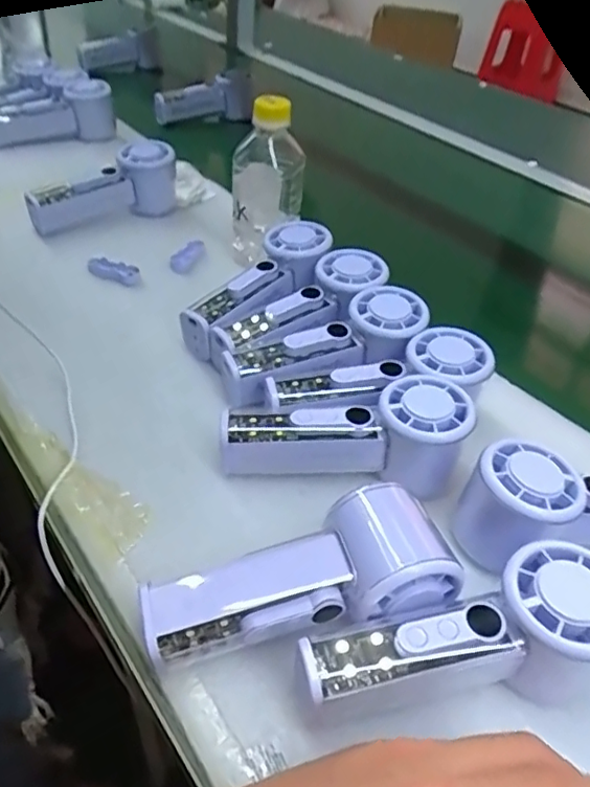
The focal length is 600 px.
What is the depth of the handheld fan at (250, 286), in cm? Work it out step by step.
Edge pixels: (189, 351), (324, 225)
Real size ≈ 14.9 cm
Size in the image = √((324 − 189)² + (351 − 225)²) = 185 px
Depth = focal length × real size / size in the image = 600 × 14.9 / 185 = 48.3 cm
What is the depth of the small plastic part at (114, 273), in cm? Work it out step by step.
Edge pixels: (87, 263), (141, 279)
Real size ≈ 5.0 cm
Size in the image = √((141 − 87)² + (279 − 263)²) = 56 px
Depth = focal length × real size / size in the image = 600 × 5.0 / 56 = 53.6 cm
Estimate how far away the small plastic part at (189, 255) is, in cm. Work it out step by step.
Edge pixels: (171, 269), (204, 243)
Real size ≈ 4.0 cm
Size in the image = √((204 − 171)² + (269 − 243)²) = 42 px
Depth = focal length × real size / size in the image = 600 × 4.0 / 42 = 57.1 cm
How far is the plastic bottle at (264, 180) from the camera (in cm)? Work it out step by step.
Edge pixels: (261, 94), (260, 258)
Real size ≈ 15.0 cm
Size in the image = √((261 − 260)² + (258 − 94)²) = 164 px
Depth = focal length × real size / size in the image = 600 × 15.0 / 164 = 54.9 cm
